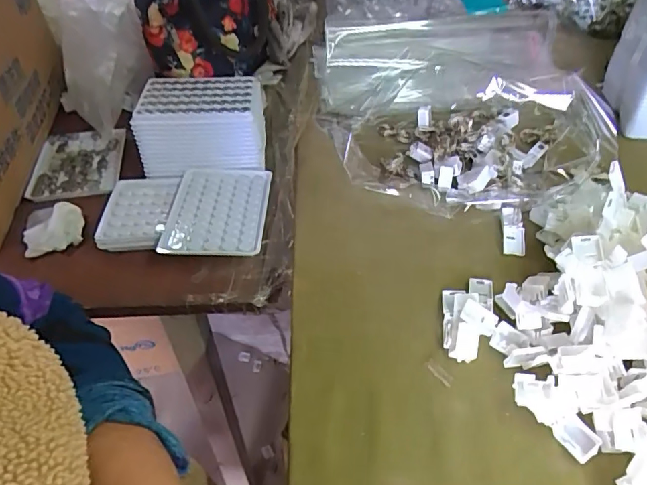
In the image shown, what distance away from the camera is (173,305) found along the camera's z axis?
455 millimetres

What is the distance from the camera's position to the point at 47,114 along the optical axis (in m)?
0.637

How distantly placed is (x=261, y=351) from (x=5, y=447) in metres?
1.005

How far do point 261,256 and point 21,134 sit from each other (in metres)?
0.304

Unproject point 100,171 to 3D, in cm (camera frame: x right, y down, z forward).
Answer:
(-25.2, -8.0, 58.7)

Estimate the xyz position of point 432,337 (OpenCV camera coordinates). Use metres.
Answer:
(0.084, 0.073, 0.364)

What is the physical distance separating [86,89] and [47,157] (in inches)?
3.66

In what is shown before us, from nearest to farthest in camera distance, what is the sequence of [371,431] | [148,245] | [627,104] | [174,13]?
1. [371,431]
2. [148,245]
3. [627,104]
4. [174,13]

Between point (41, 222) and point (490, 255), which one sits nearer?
point (490, 255)

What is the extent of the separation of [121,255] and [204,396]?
0.918 feet

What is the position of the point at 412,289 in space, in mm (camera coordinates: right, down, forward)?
(73, 39, 393)

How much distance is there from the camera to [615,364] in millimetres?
310

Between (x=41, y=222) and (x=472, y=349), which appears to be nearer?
(x=472, y=349)

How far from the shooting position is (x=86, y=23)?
0.588 metres

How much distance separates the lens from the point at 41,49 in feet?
2.189

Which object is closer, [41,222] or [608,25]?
[41,222]

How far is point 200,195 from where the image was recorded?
0.537 meters

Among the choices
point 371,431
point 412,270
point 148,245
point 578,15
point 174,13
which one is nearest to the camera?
point 371,431

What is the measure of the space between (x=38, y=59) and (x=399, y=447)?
0.633m

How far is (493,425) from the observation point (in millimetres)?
314

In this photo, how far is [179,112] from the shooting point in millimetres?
543

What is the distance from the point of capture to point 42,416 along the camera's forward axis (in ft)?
0.771

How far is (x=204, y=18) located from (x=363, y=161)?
12.32 inches
